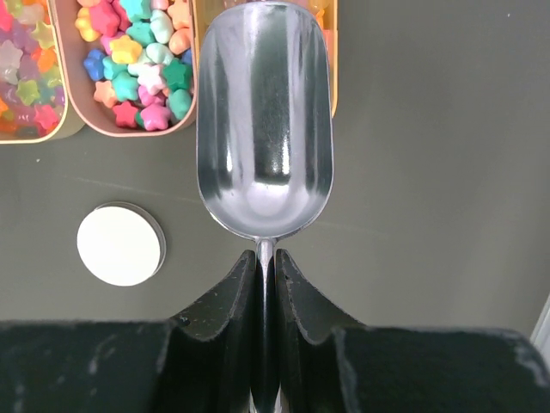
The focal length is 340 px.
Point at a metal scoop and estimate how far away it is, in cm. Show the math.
Pixel: (264, 126)
Edge pixels: (208, 209), (324, 205)
Size in pixels = √((324 − 208)² + (209 − 205)²) = 116 px
True size ≈ 4.2 cm
Depth = focal length × true size ÷ size in pixels = 340 × 4.2 ÷ 116 = 12.3 cm
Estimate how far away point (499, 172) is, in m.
0.30
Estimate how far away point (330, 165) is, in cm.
12.7
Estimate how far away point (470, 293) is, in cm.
33.2
